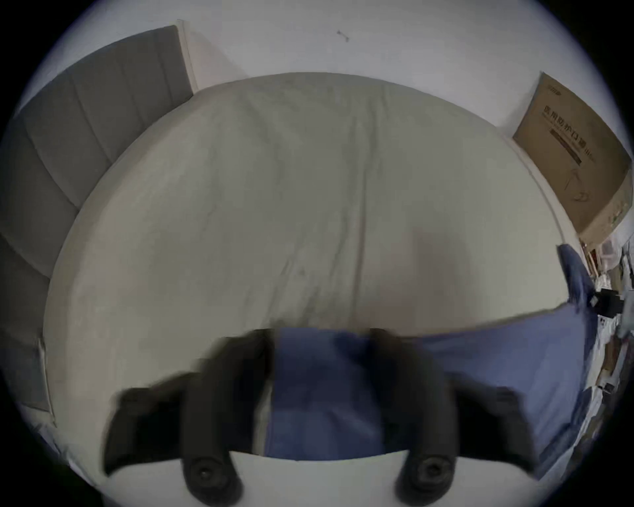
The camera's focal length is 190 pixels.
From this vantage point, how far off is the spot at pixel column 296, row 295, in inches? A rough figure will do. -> It's 5 in away.
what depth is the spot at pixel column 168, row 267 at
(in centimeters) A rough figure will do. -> Estimated at 12 cm.
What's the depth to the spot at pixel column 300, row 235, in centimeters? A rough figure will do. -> Roughly 14 cm from the viewpoint.
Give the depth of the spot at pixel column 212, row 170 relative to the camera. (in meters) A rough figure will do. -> Approximately 0.18 m.
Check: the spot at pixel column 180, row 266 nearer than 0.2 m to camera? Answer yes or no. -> yes
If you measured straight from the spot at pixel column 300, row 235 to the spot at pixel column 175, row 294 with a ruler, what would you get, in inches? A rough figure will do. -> Roughly 4 in in a straight line.
